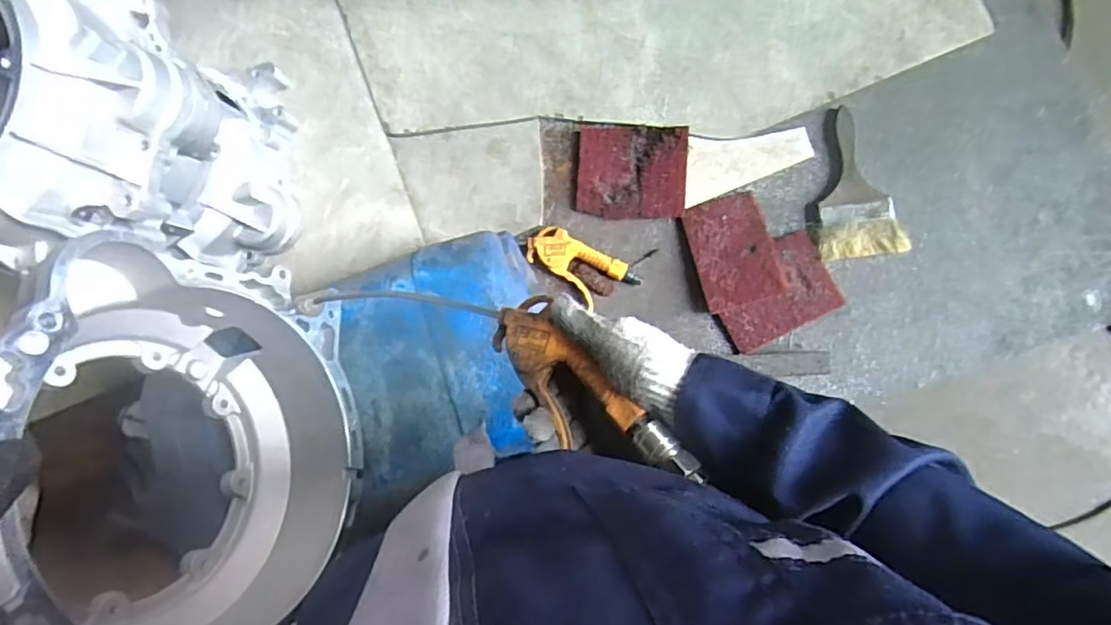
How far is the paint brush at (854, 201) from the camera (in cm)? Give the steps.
Edge pixels: (838, 107), (901, 253)
Actual size across the view ≈ 21.0 cm
Apparent size = √((901 − 838)² + (253 − 107)²) = 159 px
Focal length ≈ 630 px
Distance from the camera = focal length × actual size / apparent size = 630 × 21.0 / 159 = 83.2 cm
